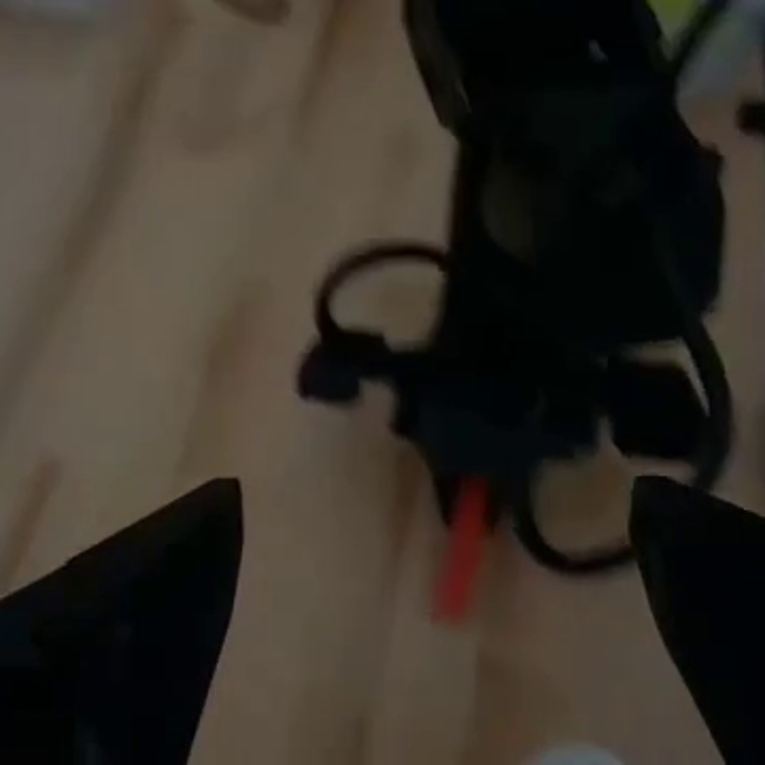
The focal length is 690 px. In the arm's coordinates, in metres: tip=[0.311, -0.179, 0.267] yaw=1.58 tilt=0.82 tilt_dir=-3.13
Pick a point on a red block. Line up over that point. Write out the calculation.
Red block: at (466, 547)
Where the gripper would land: (395, 668)
Error right in the picture ≈ 0.037 m
Error up in the picture ≈ 0.057 m
Picture right, in the arm's axes = (cos(yaw), sin(yaw)) = (cos(1.58), sin(1.58)) = (-0.009, 1.000)
Picture up, in the arm's axes = (-sin(yaw), cos(yaw)) = (-1.000, -0.009)
Move = error right · picture right + error up · picture up = 0.037 · (-0.009, 1.000) + 0.057 · (-1.000, -0.009) = (-0.057, 0.036) m
Goal = tip + move = (0.311, -0.179) + (-0.057, 0.036) = (0.254, -0.143) m
Distance to move = √((-0.057)² + 0.036²) = 0.067 m
Already lined up (within 0.02 m)? 0.067 ≥ 0.02, so no
